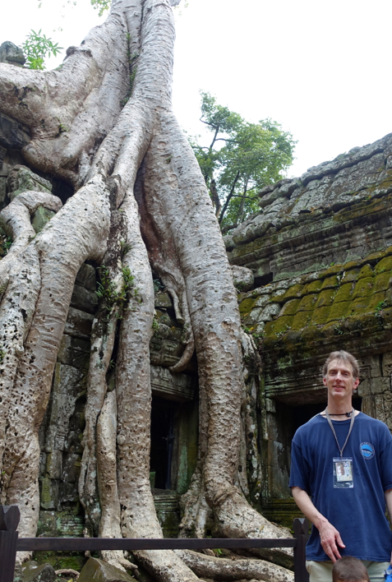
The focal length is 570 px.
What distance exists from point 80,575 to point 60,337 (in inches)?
65.0

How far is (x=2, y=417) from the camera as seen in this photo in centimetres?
361

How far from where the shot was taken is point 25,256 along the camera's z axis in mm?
4201

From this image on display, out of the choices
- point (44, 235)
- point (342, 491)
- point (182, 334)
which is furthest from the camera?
point (182, 334)

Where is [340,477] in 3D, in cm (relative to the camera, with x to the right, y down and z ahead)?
(50, 64, 195)

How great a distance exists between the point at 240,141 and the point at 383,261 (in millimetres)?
10517

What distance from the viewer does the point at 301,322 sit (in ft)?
18.1

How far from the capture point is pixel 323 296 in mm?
5634

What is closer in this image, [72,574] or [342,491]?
[342,491]

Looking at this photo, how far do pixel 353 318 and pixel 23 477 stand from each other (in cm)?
298

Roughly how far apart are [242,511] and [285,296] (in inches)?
95.0

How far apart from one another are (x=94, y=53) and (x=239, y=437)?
15.7 feet

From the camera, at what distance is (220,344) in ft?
16.5

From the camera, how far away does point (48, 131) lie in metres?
5.84

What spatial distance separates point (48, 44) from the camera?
22.4 ft

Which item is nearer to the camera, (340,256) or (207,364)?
(207,364)

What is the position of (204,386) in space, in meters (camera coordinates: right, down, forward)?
(0.07, 0.84, 4.96)

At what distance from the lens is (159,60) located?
6876mm

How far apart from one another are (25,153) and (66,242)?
1.72 meters

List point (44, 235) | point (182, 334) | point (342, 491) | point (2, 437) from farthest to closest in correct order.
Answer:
point (182, 334), point (44, 235), point (2, 437), point (342, 491)

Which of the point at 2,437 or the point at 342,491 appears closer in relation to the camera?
the point at 342,491

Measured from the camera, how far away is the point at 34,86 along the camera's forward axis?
227 inches

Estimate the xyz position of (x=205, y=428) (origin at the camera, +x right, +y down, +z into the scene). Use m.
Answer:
(0.08, 1.18, 4.83)
